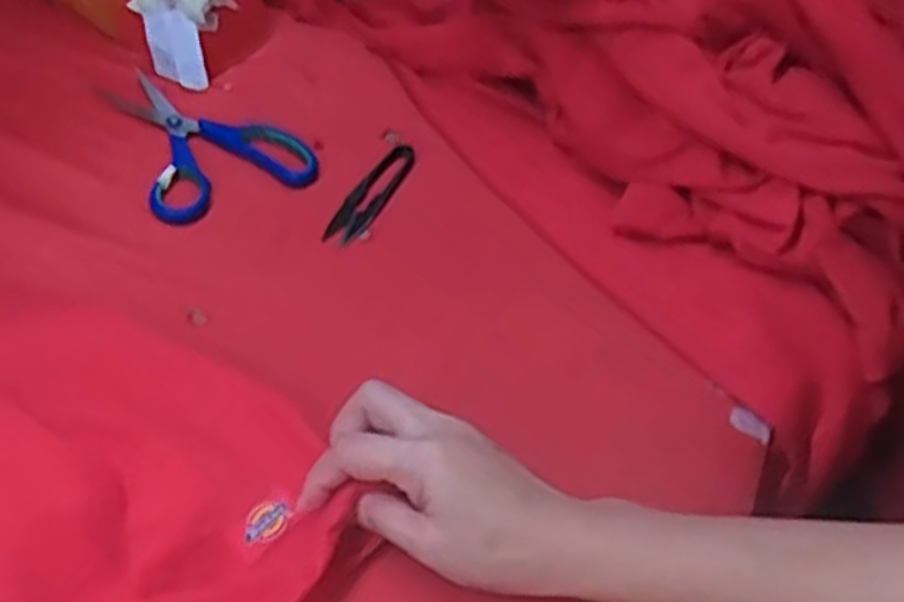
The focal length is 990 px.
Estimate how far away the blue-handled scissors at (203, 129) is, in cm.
68.0
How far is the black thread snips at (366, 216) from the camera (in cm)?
64.8
